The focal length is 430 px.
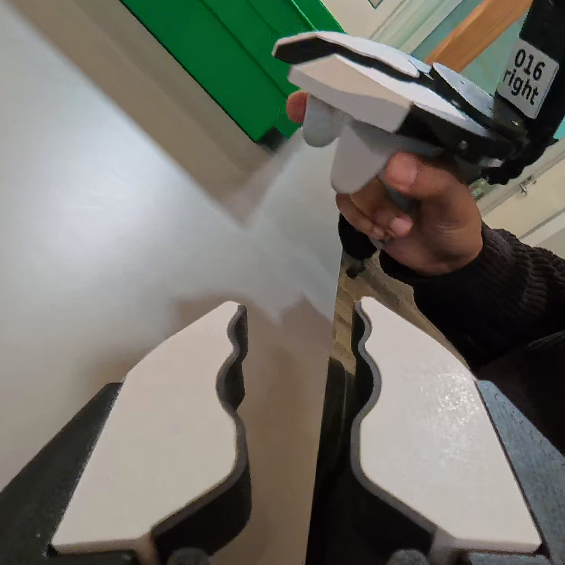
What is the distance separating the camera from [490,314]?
397 millimetres

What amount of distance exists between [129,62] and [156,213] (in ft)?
0.50

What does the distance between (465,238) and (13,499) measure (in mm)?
322

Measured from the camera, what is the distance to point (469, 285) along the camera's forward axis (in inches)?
15.10

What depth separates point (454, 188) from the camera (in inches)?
10.70

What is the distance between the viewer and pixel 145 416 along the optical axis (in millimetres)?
83

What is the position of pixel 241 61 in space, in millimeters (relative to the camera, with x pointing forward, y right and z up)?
(387, -32, 180)

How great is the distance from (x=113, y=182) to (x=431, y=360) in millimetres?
205

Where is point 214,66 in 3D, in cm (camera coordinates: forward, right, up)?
(39.5, -5.5, 17.9)

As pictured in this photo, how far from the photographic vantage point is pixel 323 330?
303mm

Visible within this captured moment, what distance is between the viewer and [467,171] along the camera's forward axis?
26.9 cm

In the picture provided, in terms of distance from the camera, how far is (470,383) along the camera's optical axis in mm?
87

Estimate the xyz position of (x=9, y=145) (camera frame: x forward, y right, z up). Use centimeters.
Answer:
(20.8, -12.1, 5.8)

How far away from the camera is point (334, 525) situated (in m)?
0.23

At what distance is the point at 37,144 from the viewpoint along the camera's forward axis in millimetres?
221
